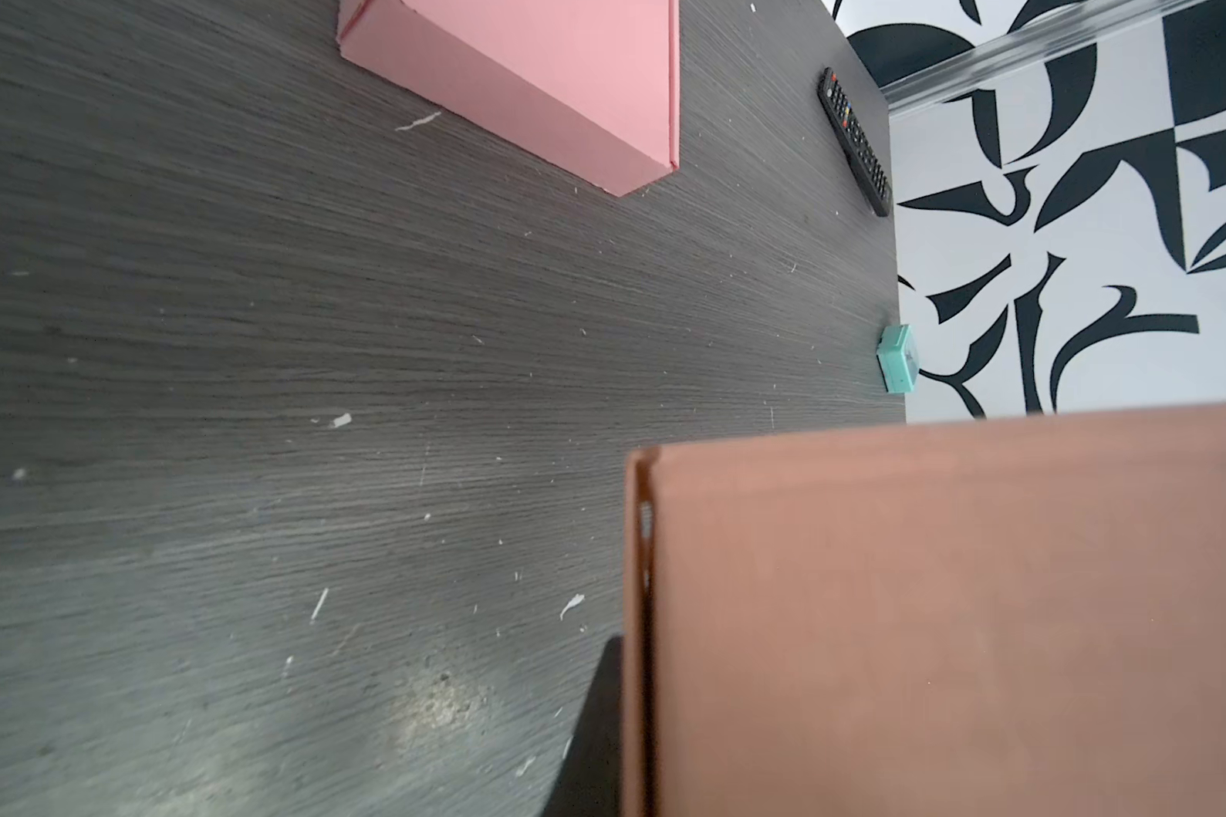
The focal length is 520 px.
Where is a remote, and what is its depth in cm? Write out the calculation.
Location: (862, 160)
Endpoints: (820, 76), (889, 213)
Span in the image = √((889 - 820)² + (213 - 76)²) = 153 px
True span ≈ 17.6 cm
Distance = focal length × true span / span in the image = 520 × 17.6 / 153 = 59.8 cm
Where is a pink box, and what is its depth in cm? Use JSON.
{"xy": [523, 25], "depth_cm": 20.4}
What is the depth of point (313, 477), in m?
0.175
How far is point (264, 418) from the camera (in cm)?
16.6
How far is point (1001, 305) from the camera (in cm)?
69.8
